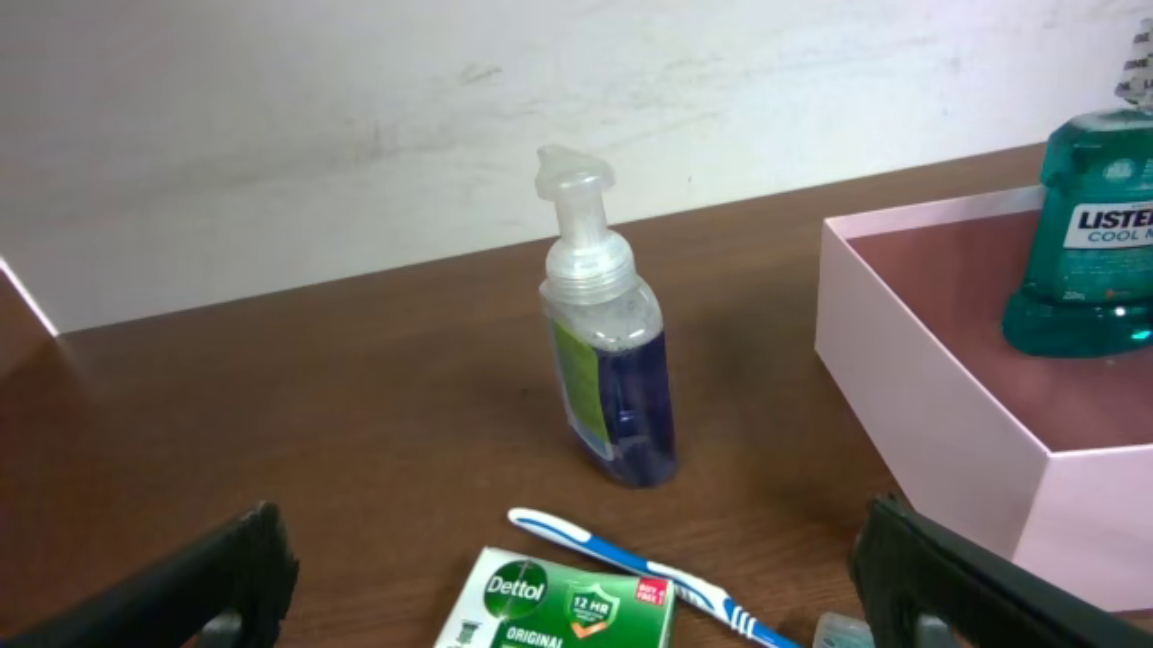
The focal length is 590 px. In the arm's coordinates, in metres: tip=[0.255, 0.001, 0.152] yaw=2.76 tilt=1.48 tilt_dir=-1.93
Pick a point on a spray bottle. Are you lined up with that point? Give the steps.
Spray bottle: at (602, 308)
Where the gripper would land if lowered vertically: below the image
Gap right in the image ≈ 0.002 m
Gap up in the image ≈ 0.162 m
Image right, in the arm's axes = (cos(yaw), sin(yaw)) = (cos(2.76), sin(2.76)) = (-0.928, 0.372)
Image up, in the arm's axes = (-sin(yaw), cos(yaw)) = (-0.372, -0.928)
Move = gap right * image right + gap up * image up = 0.002 * (-0.928, 0.372) + 0.162 * (-0.372, -0.928) = (-0.062, -0.150) m
New position = tip + move = (0.255, 0.001) + (-0.062, -0.150) = (0.193, -0.149) m
Length of the move = sqrt((-0.062)^2 + (-0.150)^2) = 0.162 m
Lined up (within 0.02 m)? 0.162 >= 0.02, so no
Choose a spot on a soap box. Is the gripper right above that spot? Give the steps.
Soap box: at (534, 603)
Where the gripper would land if lowered vertically: below the image
Gap right in the image ≈ -0.040 m
Gap up in the image ≈ 0.079 m
Image right, in the arm's axes = (cos(yaw), sin(yaw)) = (cos(2.76), sin(2.76)) = (-0.928, 0.372)
Image up, in the arm's axes = (-sin(yaw), cos(yaw)) = (-0.372, -0.928)
Move = gap right * image right + gap up * image up = -0.040 * (-0.928, 0.372) + 0.079 * (-0.372, -0.928) = (0.008, -0.088) m
New position = tip + move = (0.255, 0.001) + (0.008, -0.088) = (0.263, -0.087) m
Length of the move = sqrt(0.008^2 + (-0.088)^2) = 0.088 m
Lined up (within 0.02 m)? 0.088 >= 0.02, so no
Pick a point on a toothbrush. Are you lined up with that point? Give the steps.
Toothbrush: at (537, 522)
Where the gripper would land if lowered vertically: below the image
Gap right in the image ≈ -0.048 m
Gap up in the image ≈ 0.137 m
Image right, in the arm's axes = (cos(yaw), sin(yaw)) = (cos(2.76), sin(2.76)) = (-0.928, 0.372)
Image up, in the arm's axes = (-sin(yaw), cos(yaw)) = (-0.372, -0.928)
Move = gap right * image right + gap up * image up = -0.048 * (-0.928, 0.372) + 0.137 * (-0.372, -0.928) = (-0.006, -0.145) m
New position = tip + move = (0.255, 0.001) + (-0.006, -0.145) = (0.249, -0.144) m
Length of the move = sqrt((-0.006)^2 + (-0.145)^2) = 0.145 m
Lined up (within 0.02 m)? 0.145 >= 0.02, so no
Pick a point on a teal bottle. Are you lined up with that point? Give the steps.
Teal bottle: at (1078, 314)
Where the gripper would land if lowered vertically: below the image
Gap right in the image ≈ 0.260 m
Gap up in the image ≈ 0.216 m
Image right, in the arm's axes = (cos(yaw), sin(yaw)) = (cos(2.76), sin(2.76)) = (-0.928, 0.372)
Image up, in the arm's axes = (-sin(yaw), cos(yaw)) = (-0.372, -0.928)
Move = gap right * image right + gap up * image up = 0.260 * (-0.928, 0.372) + 0.216 * (-0.372, -0.928) = (-0.322, -0.104) m
New position = tip + move = (0.255, 0.001) + (-0.322, -0.104) = (-0.067, -0.103) m
Length of the move = sqrt((-0.322)^2 + (-0.104)^2) = 0.338 m
Lined up (within 0.02 m)? 0.338 >= 0.02, so no
